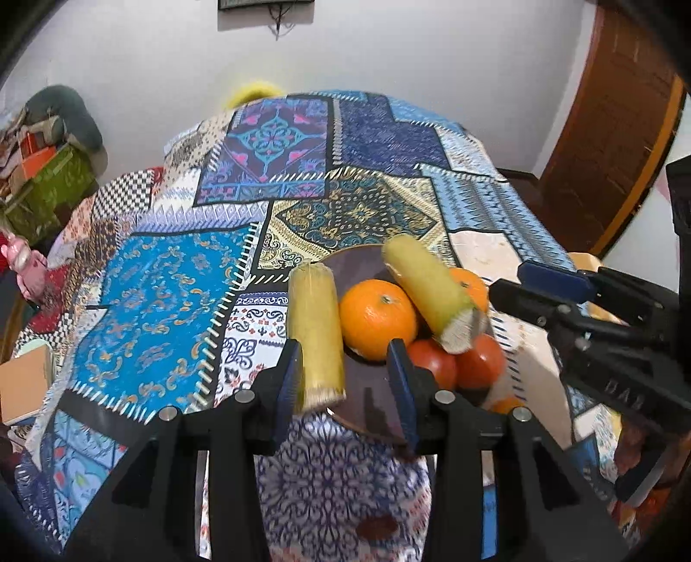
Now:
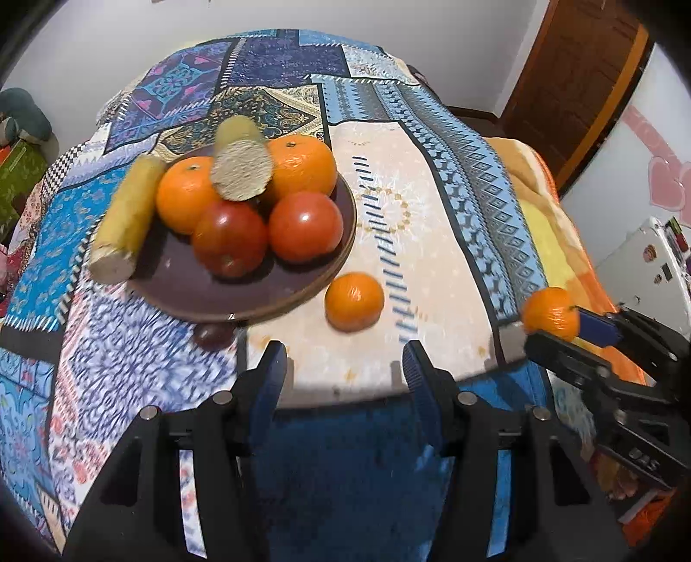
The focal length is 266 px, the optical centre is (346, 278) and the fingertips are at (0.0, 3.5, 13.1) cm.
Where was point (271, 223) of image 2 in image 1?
[460, 362]
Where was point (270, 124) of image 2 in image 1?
[402, 226]
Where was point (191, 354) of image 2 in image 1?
[392, 467]
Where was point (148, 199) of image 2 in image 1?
[339, 326]
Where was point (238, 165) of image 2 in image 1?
[462, 328]
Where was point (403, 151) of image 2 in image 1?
[515, 272]
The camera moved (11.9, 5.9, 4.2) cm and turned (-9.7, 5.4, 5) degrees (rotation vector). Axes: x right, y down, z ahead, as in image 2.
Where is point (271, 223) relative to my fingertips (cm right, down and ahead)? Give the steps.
Same point in image 1: (460, 362)
Lens distortion: too large to triangulate
Depth ≈ 15.3 cm
Right of the camera ≈ -4.5 cm
Down from the camera ≈ -3.3 cm
Offset = (right, down, depth) - fingertips = (-4.5, -3.3, 15.3) - (0.0, 3.5, 13.1) = (-4.5, -6.8, 2.2) cm
Between the fingers? no
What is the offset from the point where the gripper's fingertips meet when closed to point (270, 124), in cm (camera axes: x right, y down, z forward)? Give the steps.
Same point in image 1: (402, 226)
Lens distortion: too large to triangulate
Depth ≈ 26.0 cm
Right of the camera ≈ -8.8 cm
Down from the camera ≈ -17.8 cm
Offset = (right, down, depth) - fingertips = (-8.8, -17.8, 26.0) - (0.0, 3.5, 13.1) = (-8.8, -21.3, 12.9) cm
Between the fingers? no
